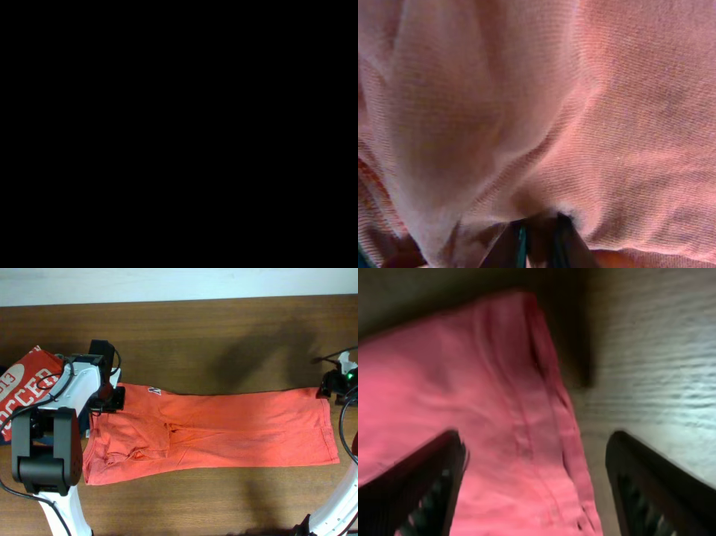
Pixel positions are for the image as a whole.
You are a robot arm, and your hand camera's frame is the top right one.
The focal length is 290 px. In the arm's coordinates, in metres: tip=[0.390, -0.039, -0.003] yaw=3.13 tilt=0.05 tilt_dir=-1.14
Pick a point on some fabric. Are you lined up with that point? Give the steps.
Fabric: pixel (659, 103)
Spot straight below the gripper: (540, 231)
Error right in the image ~ 0.031 m
Error up in the image ~ 0.045 m
Image right, in the arm's axes = (cos(yaw), sin(yaw)) = (cos(3.13), sin(3.13)) = (-1.000, 0.012)
Image up, in the arm's axes = (-sin(yaw), cos(yaw)) = (-0.012, -1.000)
Move = error right * image right + error up * image up = 0.031 * (-1.000, 0.012) + 0.045 * (-0.012, -1.000) = (-0.032, -0.045) m
Target = tip + move = (0.390, -0.039) + (-0.032, -0.045) = (0.358, -0.084) m
Distance to move = sqrt((-0.032)**2 + (-0.045)**2) = 0.055 m
Lined up (within 0.02 m)? 0.055 >= 0.02, so no
